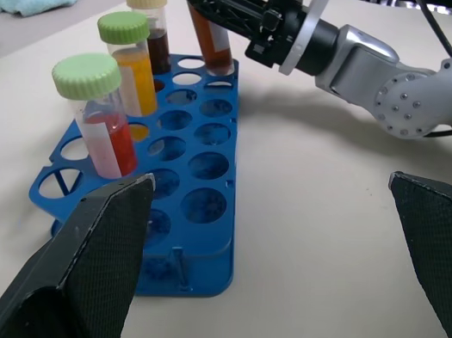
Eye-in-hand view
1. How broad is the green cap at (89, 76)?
3.3 cm
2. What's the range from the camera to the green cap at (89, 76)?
17.5 cm
